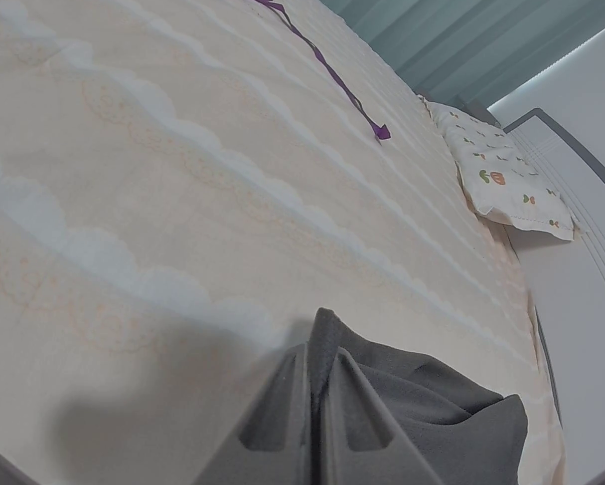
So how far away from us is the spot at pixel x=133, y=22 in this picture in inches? The camera is 4.5 inches from the spot at pixel x=133, y=22.
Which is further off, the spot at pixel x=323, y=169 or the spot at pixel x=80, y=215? Looks like the spot at pixel x=323, y=169.
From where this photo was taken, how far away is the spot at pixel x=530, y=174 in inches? Maybe 24.4 inches.
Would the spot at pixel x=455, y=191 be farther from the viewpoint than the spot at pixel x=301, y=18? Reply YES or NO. YES.
